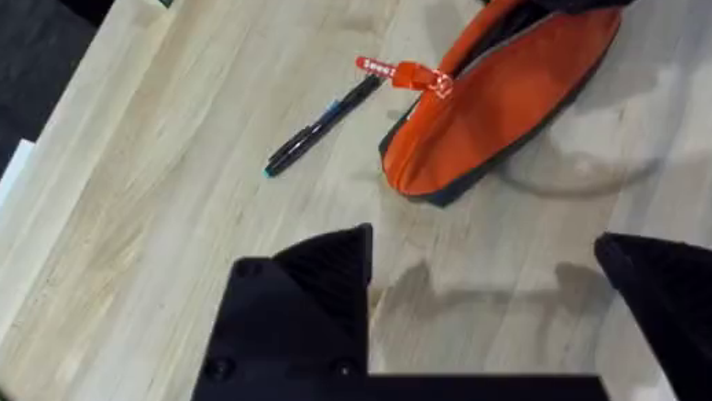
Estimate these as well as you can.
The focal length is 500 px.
what depth is the surface at column 62, row 224 at -> approx. 49.6 centimeters
Please give distance of the pens at column 323, row 127 from the surface at column 286, row 183. -> approx. 5.9 centimeters
Find the real distance, not the image one, between the surface at column 62, row 224 and the surface at column 388, row 30. -> approx. 36.3 centimeters
Camera distance of the pens at column 323, row 127? -> approx. 43.9 centimeters
Estimate depth: the surface at column 388, row 30. -> approx. 45.5 centimeters
